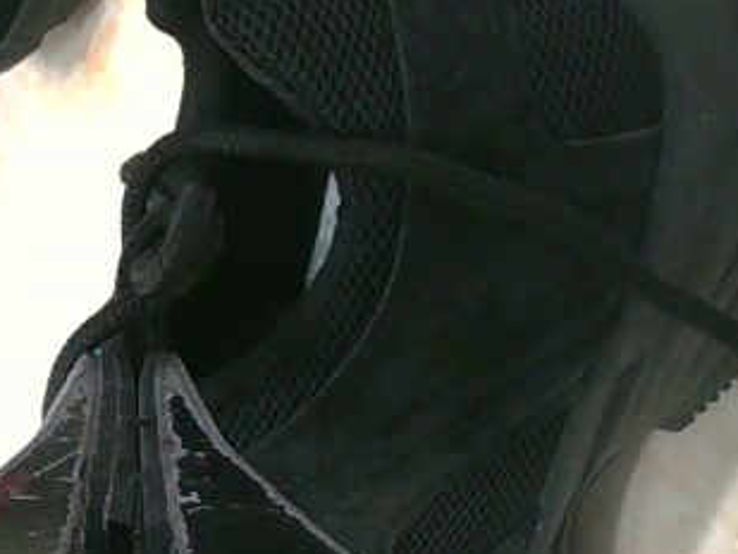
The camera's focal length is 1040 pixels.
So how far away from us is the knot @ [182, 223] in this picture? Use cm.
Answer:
14.3 centimetres
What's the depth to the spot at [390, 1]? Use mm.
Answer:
145 millimetres
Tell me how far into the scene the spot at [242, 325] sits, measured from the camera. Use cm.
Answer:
15.9 centimetres
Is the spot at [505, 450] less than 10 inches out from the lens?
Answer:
yes
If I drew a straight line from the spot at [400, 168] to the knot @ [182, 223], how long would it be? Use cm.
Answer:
3.1 centimetres
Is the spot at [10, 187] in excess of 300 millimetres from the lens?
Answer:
yes
